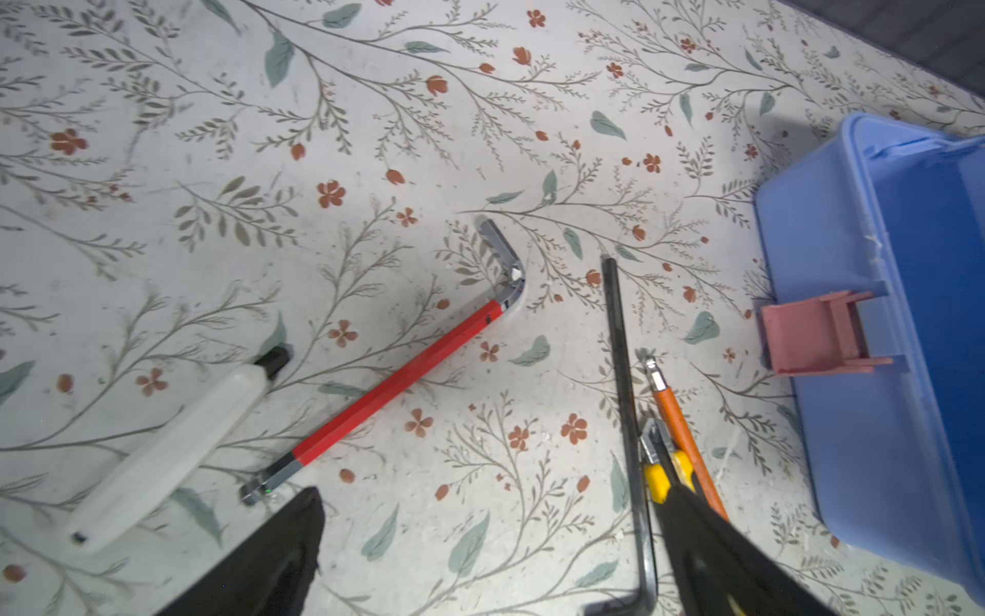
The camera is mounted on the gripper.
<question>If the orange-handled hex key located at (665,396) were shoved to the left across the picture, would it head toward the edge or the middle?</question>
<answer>the middle</answer>
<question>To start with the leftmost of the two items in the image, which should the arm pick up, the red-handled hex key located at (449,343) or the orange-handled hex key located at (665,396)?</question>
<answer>the red-handled hex key</answer>
